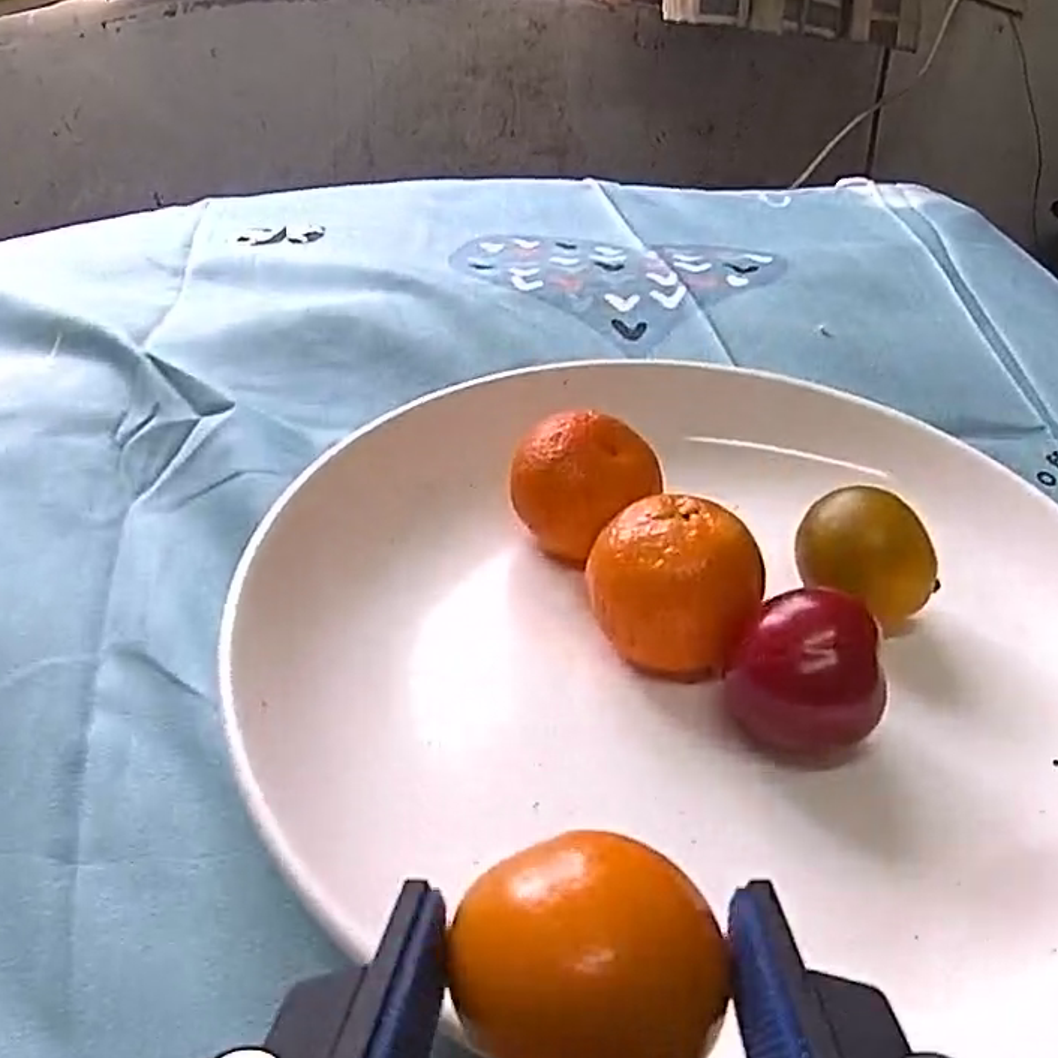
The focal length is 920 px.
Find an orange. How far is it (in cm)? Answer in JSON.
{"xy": [588, 970], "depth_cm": 10.6}
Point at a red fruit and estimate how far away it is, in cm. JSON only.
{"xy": [805, 673], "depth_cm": 20.7}
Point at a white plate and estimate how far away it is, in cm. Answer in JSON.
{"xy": [405, 738], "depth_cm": 21.6}
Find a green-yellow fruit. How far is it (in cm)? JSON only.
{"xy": [865, 553], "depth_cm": 24.2}
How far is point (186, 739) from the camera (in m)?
0.212
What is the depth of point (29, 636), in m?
0.226
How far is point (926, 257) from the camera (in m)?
0.468
